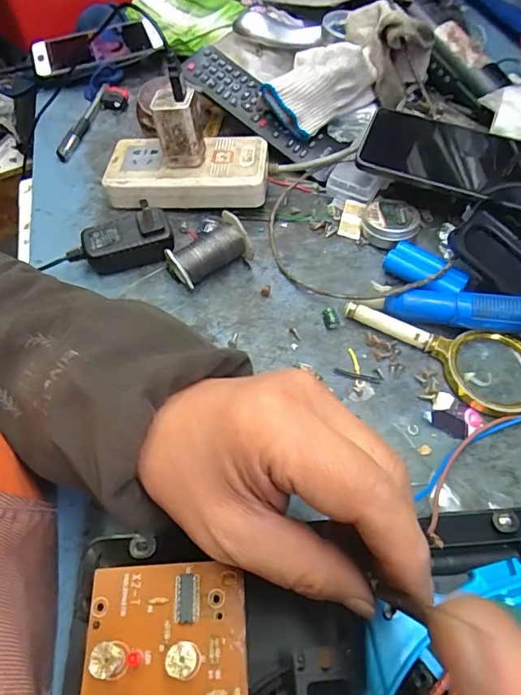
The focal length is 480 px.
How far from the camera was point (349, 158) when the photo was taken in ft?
1.420

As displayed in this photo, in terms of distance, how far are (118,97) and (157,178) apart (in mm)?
187

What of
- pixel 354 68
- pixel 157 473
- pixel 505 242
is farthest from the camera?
pixel 354 68

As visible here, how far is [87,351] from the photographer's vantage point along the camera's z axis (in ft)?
0.743

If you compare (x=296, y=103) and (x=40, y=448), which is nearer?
(x=40, y=448)

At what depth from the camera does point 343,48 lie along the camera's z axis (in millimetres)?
423

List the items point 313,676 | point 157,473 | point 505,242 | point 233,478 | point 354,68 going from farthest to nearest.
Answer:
point 354,68, point 505,242, point 313,676, point 157,473, point 233,478

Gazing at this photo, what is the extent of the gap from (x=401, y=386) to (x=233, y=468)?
0.686ft

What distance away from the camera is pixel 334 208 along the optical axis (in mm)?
444

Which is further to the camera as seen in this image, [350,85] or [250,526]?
[350,85]

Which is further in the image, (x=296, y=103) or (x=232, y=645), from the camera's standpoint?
(x=296, y=103)

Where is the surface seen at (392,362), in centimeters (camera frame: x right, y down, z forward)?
(10.0, 1.1, 36.1)

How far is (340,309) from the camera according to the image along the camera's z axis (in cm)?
38.3

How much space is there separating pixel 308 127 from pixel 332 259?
5.78 inches

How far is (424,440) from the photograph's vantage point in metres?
0.331

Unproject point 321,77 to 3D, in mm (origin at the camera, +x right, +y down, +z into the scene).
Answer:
(57, -252, 432)

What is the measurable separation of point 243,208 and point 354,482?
0.327 meters

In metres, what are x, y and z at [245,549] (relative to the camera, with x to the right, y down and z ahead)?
(-0.006, 0.078, 0.190)

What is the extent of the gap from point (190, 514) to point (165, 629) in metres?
0.062

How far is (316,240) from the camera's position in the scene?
0.432m

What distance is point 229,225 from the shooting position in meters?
0.389

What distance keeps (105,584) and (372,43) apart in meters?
0.485

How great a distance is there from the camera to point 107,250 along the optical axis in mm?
387
